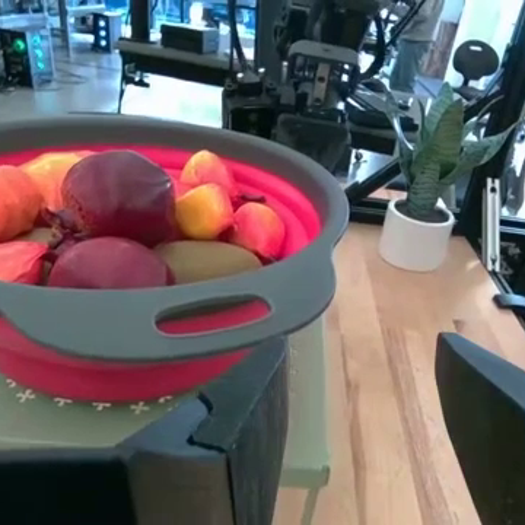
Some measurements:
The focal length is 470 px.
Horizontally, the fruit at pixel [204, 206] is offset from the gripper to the left.
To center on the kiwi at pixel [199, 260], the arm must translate left.
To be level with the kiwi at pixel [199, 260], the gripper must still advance 0.110 m.
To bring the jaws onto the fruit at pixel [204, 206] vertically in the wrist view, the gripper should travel 0.004 m up.
